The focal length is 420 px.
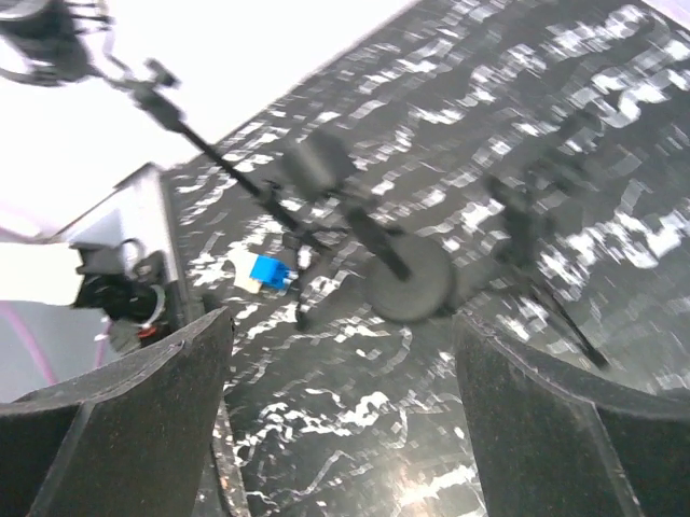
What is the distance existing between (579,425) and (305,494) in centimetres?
45.7

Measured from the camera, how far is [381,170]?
22.85 inches

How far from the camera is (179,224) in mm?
712

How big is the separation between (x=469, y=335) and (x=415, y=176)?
1.478 feet

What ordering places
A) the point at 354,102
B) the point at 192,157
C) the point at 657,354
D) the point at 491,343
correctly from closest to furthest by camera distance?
the point at 491,343, the point at 657,354, the point at 354,102, the point at 192,157

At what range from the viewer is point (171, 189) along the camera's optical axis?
29.82 inches

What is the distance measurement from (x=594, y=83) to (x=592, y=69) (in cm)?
2.2

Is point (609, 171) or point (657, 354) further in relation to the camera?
point (609, 171)

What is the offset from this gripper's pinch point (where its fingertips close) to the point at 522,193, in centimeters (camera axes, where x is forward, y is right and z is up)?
(12.1, 11.5, 6.4)

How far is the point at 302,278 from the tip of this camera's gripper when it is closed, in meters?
0.421

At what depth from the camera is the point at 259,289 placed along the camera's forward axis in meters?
0.589

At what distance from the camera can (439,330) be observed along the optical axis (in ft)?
1.529

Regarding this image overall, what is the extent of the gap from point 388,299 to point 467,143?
22.9 centimetres

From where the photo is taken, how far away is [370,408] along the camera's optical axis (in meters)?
0.464

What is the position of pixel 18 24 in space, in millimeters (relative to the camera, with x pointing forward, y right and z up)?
(244, -191, 139)

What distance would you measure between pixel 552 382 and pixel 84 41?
1.095 feet

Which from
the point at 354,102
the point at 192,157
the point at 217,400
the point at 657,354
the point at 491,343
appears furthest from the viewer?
the point at 192,157

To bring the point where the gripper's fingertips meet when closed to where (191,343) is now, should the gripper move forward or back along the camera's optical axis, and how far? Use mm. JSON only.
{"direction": "back", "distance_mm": 38}

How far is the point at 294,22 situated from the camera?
27.24 inches

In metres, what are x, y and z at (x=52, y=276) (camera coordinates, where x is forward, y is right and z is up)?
(0.508, -0.356, -0.016)

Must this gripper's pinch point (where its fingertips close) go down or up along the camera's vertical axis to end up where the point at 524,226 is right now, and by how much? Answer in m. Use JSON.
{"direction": "up", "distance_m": 0.044}

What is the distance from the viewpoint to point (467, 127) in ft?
1.805

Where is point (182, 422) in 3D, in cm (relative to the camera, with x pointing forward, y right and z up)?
(10.4, -4.0, -4.0)

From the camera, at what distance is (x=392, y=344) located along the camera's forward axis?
0.482 metres

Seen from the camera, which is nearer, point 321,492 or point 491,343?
point 491,343

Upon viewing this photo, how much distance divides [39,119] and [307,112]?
43.1cm

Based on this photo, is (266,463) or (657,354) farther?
(266,463)
